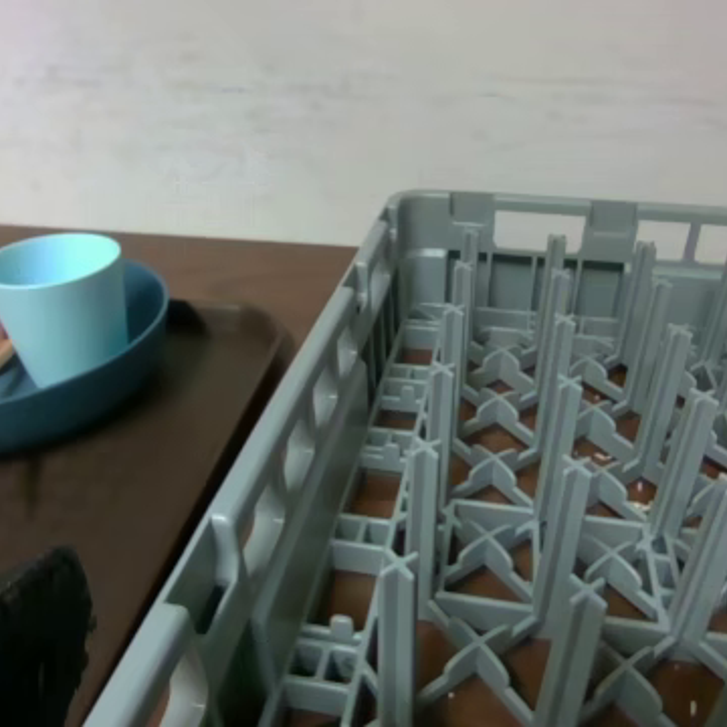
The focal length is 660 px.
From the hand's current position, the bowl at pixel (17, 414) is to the left.
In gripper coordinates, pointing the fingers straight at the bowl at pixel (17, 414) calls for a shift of 19.7 cm left and 9.4 cm down.
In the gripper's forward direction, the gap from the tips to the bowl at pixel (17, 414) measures 22.2 cm.
